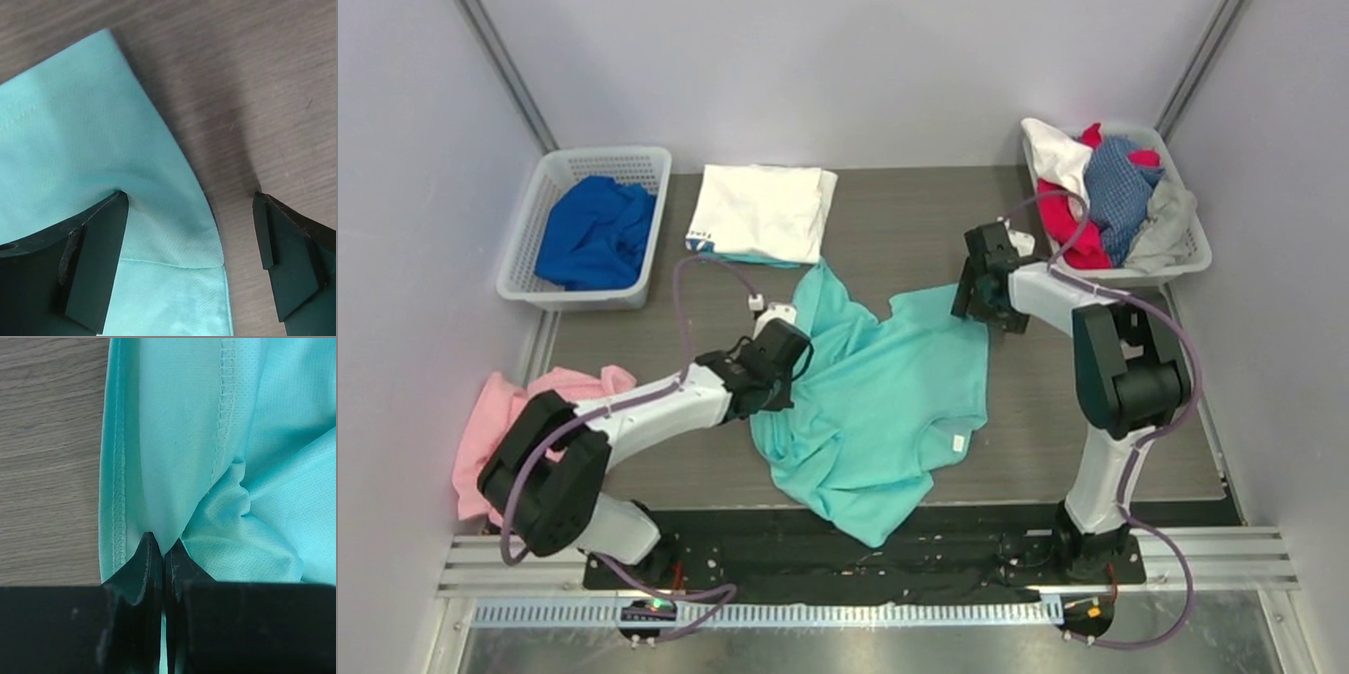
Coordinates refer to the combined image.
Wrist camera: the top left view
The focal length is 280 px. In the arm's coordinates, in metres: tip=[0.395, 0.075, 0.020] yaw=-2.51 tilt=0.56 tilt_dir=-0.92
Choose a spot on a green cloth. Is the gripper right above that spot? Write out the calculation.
Green cloth: pixel (110, 181)
Spot straight below the gripper: (191, 199)
Gap right in the picture ~ -0.043 m
Gap up in the picture ~ 0.010 m
Picture right, in the arm's axes = (cos(yaw), sin(yaw)) = (cos(-2.51), sin(-2.51)) = (-0.807, -0.590)
Picture up, in the arm's axes = (-sin(yaw), cos(yaw)) = (0.590, -0.807)
Move = gap right * picture right + gap up * picture up = -0.043 * (-0.807, -0.590) + 0.010 * (0.590, -0.807) = (0.041, 0.017) m
New position = tip + move = (0.395, 0.075) + (0.041, 0.017) = (0.436, 0.092) m
Distance to move = sqrt(0.041**2 + 0.017**2) = 0.044 m
Lined up (within 0.02 m)? 0.044 >= 0.02, so no
